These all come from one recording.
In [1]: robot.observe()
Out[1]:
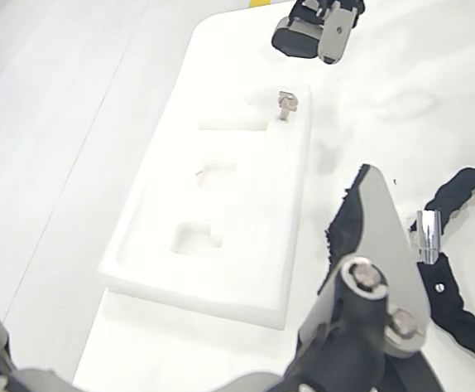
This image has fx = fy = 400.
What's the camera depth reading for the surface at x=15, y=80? ~200.0 cm
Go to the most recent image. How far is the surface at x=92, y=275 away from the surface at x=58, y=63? ~136.5 cm
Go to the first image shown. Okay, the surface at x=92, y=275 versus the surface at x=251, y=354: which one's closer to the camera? the surface at x=251, y=354
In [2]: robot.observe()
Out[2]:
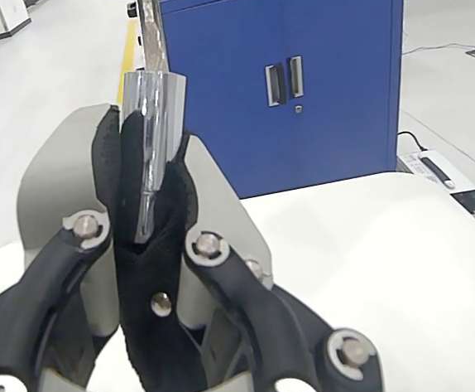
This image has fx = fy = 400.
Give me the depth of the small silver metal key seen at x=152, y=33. ~11.6 cm
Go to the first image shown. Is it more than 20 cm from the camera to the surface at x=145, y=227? yes
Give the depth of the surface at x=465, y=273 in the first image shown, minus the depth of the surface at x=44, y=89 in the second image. -257.8 cm
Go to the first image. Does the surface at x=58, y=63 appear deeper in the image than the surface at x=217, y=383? yes
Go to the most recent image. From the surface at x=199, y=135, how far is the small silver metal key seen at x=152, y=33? ~98.8 cm
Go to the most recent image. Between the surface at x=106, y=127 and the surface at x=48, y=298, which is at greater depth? the surface at x=106, y=127
